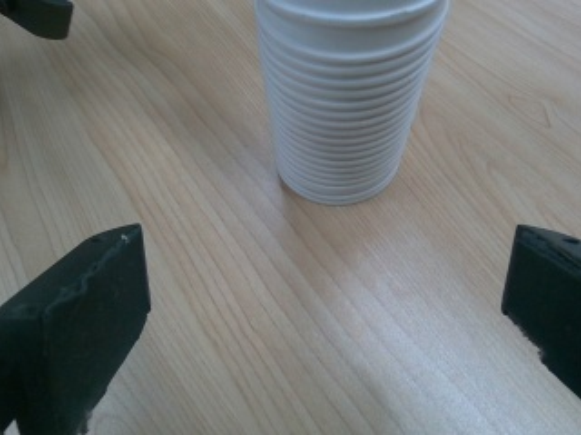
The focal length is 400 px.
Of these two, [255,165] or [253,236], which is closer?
[253,236]

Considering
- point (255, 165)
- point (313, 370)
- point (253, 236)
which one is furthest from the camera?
point (255, 165)

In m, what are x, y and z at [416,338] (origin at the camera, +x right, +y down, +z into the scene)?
(0.058, 0.055, 0.181)

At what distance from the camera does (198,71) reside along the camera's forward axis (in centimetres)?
27.6

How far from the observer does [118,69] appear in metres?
0.284

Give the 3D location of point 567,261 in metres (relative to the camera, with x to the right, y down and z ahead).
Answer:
(0.052, 0.008, 0.074)

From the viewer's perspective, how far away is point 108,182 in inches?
9.29

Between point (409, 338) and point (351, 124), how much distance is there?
0.100 m

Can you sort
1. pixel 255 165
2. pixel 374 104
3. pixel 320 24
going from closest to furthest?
1. pixel 320 24
2. pixel 374 104
3. pixel 255 165

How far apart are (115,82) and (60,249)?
129 mm

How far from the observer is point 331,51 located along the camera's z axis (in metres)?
0.132

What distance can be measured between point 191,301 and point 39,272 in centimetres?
8.8

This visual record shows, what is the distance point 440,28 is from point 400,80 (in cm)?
2.3

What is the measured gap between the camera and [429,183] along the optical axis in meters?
0.219

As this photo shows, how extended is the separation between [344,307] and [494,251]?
8.2cm

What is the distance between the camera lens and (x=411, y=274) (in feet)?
0.642

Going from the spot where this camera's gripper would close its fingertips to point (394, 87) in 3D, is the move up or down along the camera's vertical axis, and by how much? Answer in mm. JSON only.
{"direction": "up", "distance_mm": 55}

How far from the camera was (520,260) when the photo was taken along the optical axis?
86mm

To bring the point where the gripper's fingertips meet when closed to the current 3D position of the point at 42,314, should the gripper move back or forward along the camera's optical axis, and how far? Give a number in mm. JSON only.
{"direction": "back", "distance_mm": 54}

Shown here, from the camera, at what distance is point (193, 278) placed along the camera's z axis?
0.203 metres

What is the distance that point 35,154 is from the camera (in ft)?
0.823

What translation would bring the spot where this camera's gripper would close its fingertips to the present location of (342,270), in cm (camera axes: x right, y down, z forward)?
(1.7, 2.1, 8.6)

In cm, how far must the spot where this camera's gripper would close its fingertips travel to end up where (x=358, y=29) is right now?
6.8

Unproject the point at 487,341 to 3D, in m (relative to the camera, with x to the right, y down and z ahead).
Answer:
(0.089, 0.056, 0.178)

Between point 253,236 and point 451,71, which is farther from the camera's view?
point 451,71

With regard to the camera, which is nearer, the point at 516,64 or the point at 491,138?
the point at 491,138

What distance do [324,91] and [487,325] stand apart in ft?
0.424
